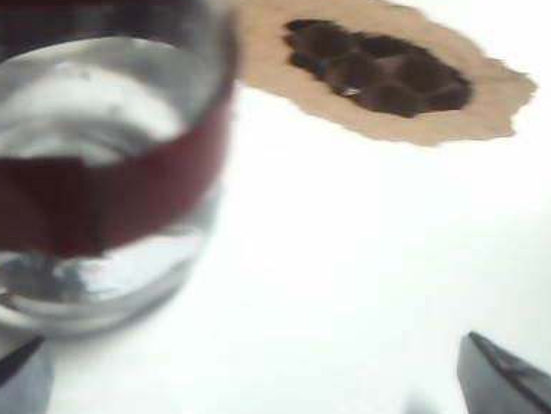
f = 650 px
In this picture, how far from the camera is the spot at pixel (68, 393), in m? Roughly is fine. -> Maybe 0.13 m.
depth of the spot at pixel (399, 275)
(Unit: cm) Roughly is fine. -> Looks like 16 cm.
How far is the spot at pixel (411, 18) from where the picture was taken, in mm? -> Close to 250 mm.
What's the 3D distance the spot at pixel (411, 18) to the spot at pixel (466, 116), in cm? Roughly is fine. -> Estimated: 6 cm.
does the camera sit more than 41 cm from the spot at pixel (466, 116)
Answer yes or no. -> no
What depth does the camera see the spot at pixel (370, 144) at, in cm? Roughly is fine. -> Close to 20 cm.
